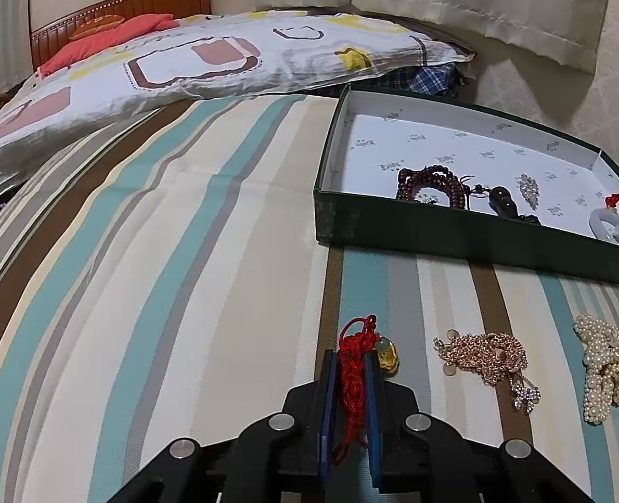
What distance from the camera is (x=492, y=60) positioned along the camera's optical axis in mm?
728

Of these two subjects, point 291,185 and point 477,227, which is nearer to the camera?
point 477,227

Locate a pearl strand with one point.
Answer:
(604, 373)

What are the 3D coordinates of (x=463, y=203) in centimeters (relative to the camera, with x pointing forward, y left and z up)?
(20.0, -10.4, 3.5)

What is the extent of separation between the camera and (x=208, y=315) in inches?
5.81

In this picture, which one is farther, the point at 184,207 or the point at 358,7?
the point at 358,7

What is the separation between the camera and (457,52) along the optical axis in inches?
29.37

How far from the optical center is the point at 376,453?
0.059 metres

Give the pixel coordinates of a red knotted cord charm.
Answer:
(354, 362)

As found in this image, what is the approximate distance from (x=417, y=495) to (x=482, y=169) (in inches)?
10.23

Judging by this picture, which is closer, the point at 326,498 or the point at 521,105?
the point at 326,498

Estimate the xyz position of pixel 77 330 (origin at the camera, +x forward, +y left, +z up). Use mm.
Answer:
(139, 130, -38)

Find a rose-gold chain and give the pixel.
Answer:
(489, 357)

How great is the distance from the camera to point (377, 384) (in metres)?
0.085

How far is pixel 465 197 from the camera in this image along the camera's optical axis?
8.47 inches

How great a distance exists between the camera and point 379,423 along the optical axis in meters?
0.068

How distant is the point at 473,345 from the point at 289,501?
10.5 cm

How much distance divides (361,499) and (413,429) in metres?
0.054

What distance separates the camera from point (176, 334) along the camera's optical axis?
0.140 meters

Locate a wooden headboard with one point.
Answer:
(120, 8)

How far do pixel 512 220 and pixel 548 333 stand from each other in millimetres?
66

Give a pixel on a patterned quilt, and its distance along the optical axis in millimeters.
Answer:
[143, 71], 470 millimeters
